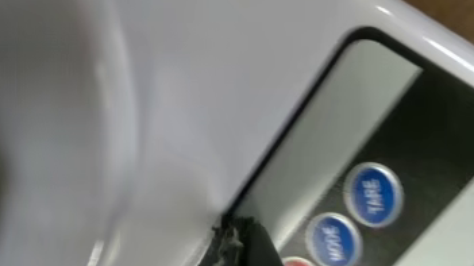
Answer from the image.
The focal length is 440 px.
The depth of the blue button near <372, 188> is 89 millimeters.
From the image, the width of the blue button near <372, 188> is estimated at 11 millimeters.
